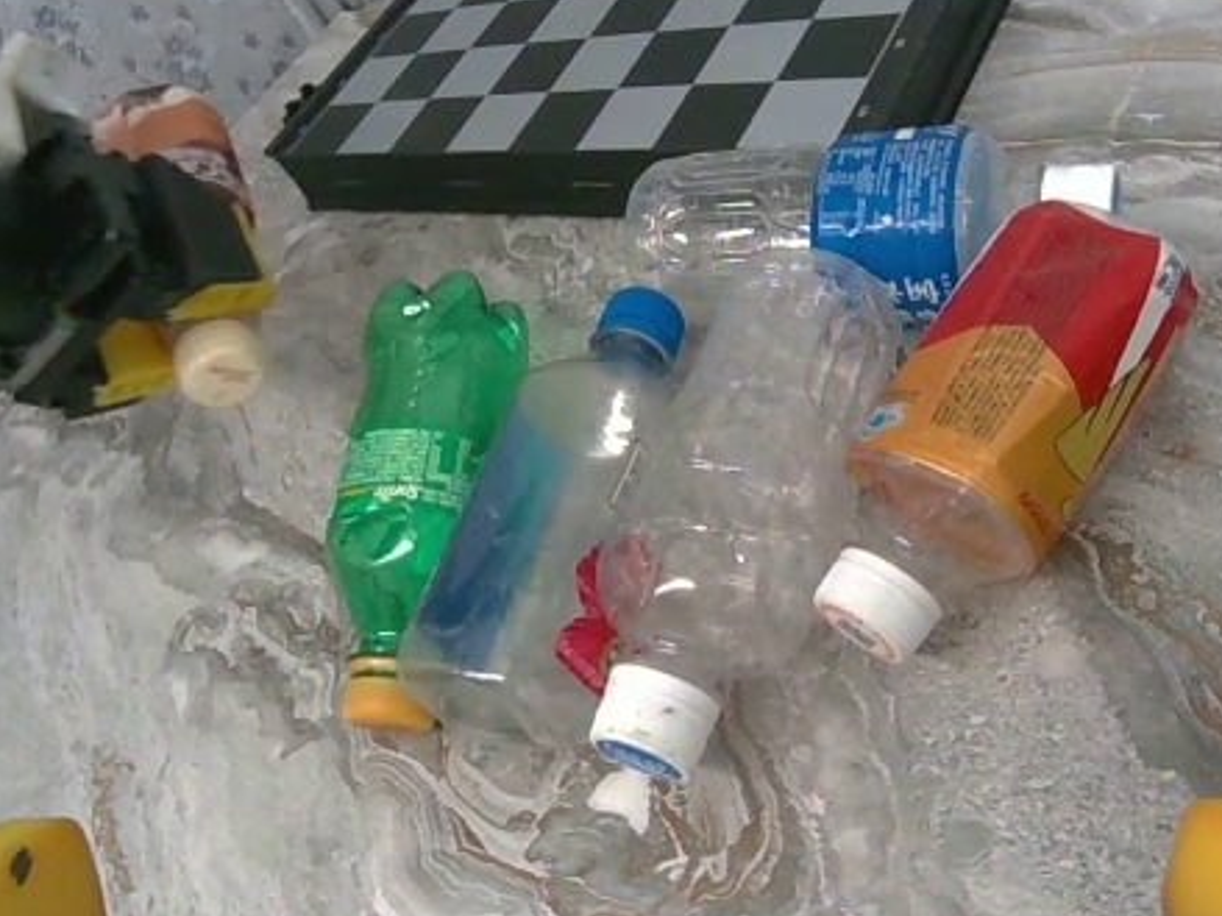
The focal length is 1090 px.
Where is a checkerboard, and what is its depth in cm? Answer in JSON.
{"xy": [535, 73], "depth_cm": 51.9}
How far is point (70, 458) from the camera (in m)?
0.561
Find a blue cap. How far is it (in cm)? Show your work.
Location: (647, 313)
Opposite edges: (608, 307), (682, 329)
Size in the image = √((682 - 608)² + (329 - 307)²) = 77 px
Real size ≈ 2.7 cm
Distance from the camera = focal length × real size / size in the image = 1090 × 2.7 / 77 = 38.2 cm
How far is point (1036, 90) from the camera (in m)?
0.429
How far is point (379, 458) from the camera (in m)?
0.360
